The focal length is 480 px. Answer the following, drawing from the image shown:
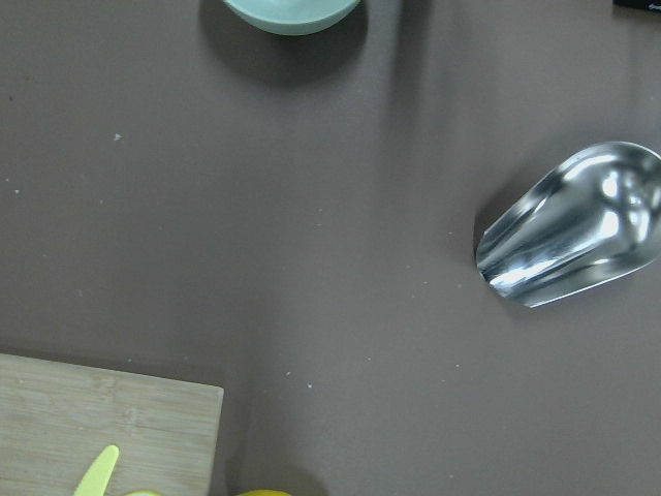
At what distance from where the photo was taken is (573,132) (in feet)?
1.283

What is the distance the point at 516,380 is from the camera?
15.04 inches

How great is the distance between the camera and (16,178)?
37.6cm

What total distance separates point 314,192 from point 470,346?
175 mm

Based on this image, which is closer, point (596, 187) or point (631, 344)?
point (596, 187)

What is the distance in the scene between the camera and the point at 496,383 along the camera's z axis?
38.2 centimetres

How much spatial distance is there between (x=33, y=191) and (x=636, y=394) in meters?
0.509

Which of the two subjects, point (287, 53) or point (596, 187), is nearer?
point (596, 187)

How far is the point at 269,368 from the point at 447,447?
6.09 inches

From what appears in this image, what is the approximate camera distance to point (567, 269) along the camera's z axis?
36.2cm

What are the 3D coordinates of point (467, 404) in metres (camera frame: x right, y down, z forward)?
(0.108, 0.126, 0.380)

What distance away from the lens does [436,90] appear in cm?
38.9

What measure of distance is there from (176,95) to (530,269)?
31.0cm

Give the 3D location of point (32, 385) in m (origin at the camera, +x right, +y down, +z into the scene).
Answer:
(-0.224, 0.104, 0.356)

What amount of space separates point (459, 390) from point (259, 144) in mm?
253

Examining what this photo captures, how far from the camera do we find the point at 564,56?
0.393 metres

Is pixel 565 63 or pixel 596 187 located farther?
pixel 565 63

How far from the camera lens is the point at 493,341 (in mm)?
383

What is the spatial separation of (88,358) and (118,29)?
263 mm

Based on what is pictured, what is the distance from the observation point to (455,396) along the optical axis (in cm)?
38.0

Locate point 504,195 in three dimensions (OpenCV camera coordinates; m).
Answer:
(0.140, -0.041, 0.387)
